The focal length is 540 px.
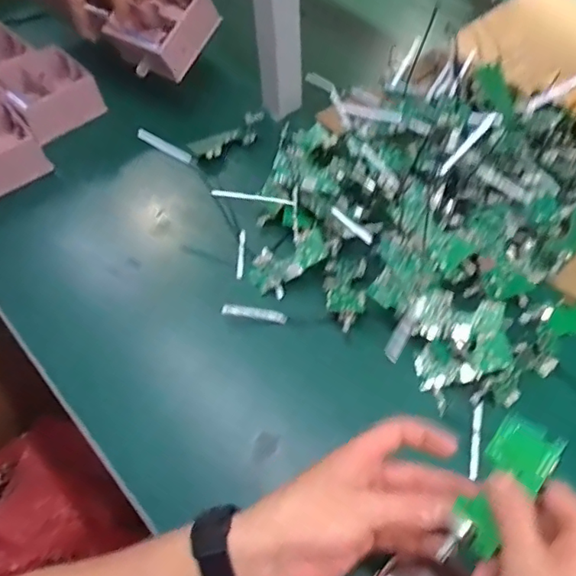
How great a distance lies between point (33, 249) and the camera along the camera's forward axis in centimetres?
76.7

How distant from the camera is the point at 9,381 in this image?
104.0 cm

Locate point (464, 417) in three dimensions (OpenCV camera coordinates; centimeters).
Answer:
(15.8, 11.6, 46.5)

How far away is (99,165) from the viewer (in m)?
0.881

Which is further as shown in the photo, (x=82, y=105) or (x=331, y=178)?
(x=82, y=105)

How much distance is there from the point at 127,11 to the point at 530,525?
2.332 feet

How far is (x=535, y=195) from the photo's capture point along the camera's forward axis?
1.758 feet

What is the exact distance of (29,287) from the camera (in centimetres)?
79.0

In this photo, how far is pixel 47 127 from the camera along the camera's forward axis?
71.8 cm

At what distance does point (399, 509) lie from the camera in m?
0.315

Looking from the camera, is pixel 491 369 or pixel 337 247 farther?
pixel 337 247

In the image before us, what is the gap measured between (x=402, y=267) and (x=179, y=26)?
399 millimetres

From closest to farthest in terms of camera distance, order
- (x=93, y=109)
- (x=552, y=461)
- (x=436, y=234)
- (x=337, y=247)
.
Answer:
(x=552, y=461), (x=436, y=234), (x=337, y=247), (x=93, y=109)

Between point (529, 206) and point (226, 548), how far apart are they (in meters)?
0.422

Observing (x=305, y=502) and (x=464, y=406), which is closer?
(x=305, y=502)

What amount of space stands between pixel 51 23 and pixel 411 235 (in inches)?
30.37

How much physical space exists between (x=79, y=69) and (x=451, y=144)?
0.496 m

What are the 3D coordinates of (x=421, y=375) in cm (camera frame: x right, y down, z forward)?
(12.6, 8.3, 49.4)

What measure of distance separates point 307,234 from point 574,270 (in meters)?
0.284

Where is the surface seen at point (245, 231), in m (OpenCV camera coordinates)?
(-0.046, -0.061, 0.605)

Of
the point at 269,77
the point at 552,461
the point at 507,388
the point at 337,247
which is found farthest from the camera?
the point at 269,77

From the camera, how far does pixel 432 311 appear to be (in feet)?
1.653

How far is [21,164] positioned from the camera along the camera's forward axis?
2.140 feet
